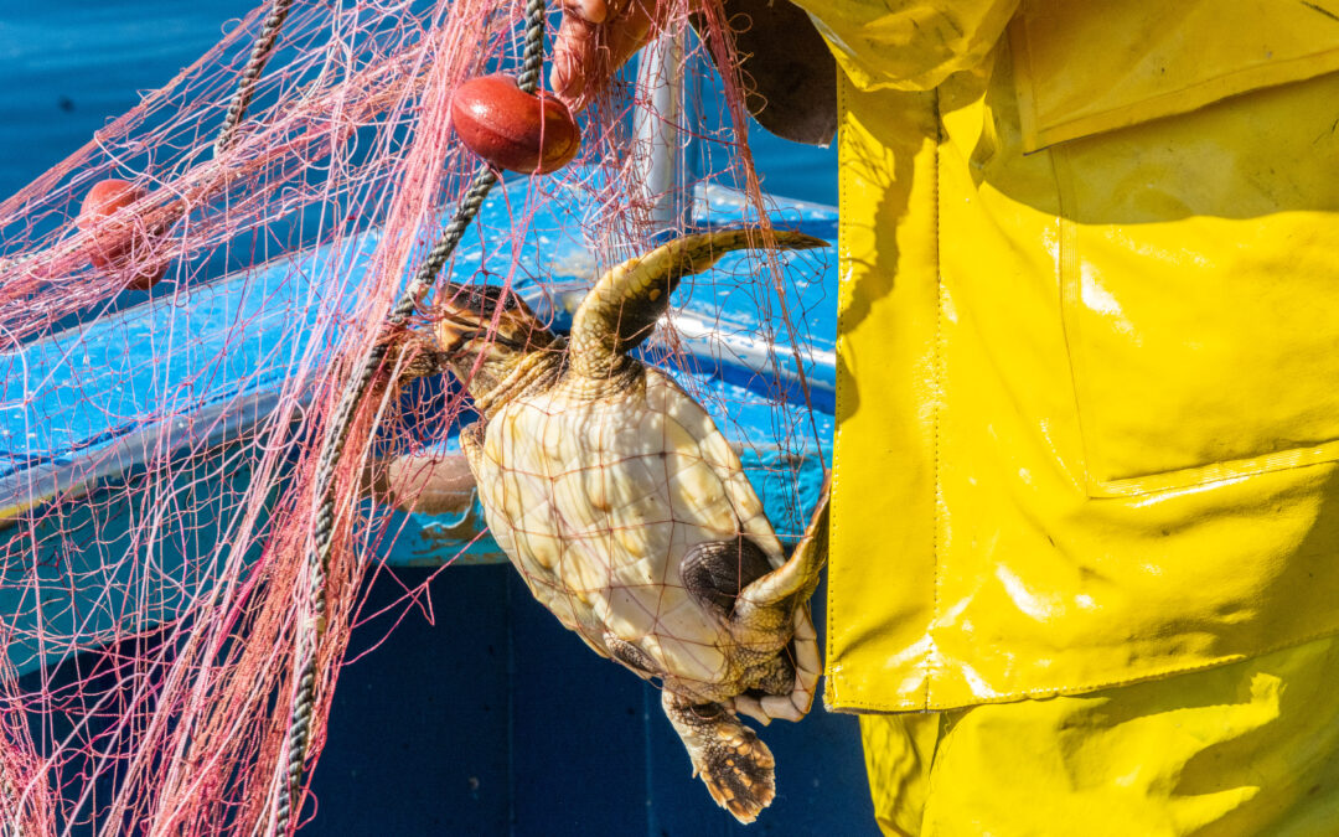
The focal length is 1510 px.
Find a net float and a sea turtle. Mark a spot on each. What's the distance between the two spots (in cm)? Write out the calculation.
Net float: pixel (515, 124), depth ≈ 91.9 cm
Sea turtle: pixel (640, 511), depth ≈ 117.5 cm
Gap across the image ≈ 26.1 cm
Depth gap = 117.5 - 91.9 = 25.6 cm
Straight-line distance = √(gap across the image² + depth gap²) = √(26.1² + 25.6²) = 36.6 cm
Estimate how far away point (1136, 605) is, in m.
0.916
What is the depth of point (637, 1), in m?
1.088
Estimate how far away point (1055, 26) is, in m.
0.887
